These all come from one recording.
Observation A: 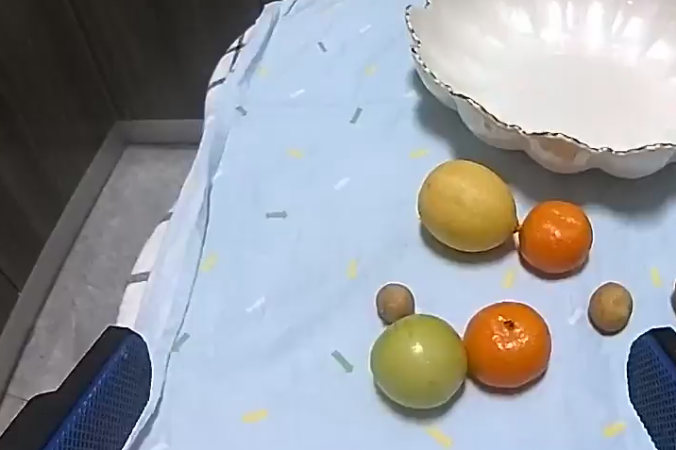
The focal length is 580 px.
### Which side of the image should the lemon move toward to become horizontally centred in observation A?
left

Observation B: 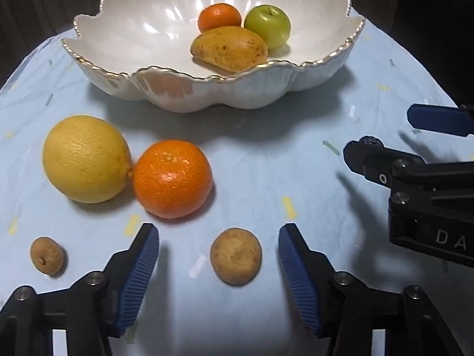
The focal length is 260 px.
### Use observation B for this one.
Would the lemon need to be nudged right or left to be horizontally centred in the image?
right

